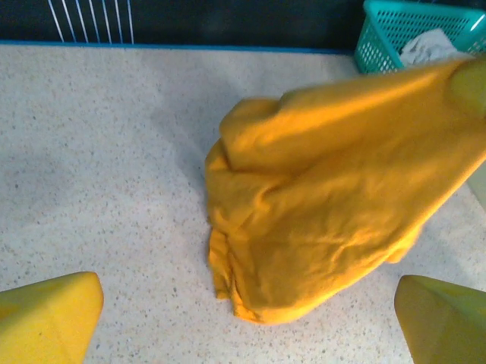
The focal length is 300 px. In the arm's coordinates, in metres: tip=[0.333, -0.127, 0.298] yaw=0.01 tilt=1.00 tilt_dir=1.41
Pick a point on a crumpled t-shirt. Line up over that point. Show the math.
Crumpled t-shirt: pixel (326, 220)
Where the gripper would land: (182, 328)
Error right in the image ~ 0.112 m
Error up in the image ~ 0.086 m
Image right, in the arm's axes = (cos(yaw), sin(yaw)) = (cos(0.01), sin(0.01)) = (1.000, 0.010)
Image up, in the arm's axes = (-sin(yaw), cos(yaw)) = (-0.010, 1.000)
Move = error right * image right + error up * image up = 0.112 * (1.000, 0.010) + 0.086 * (-0.010, 1.000) = (0.111, 0.087) m
New position = tip + move = (0.333, -0.127) + (0.111, 0.087) = (0.444, -0.040) m
Length of the move = sqrt(0.111**2 + 0.087**2) = 0.141 m
Already lined up (within 0.02 m)? 0.141 >= 0.02, so no
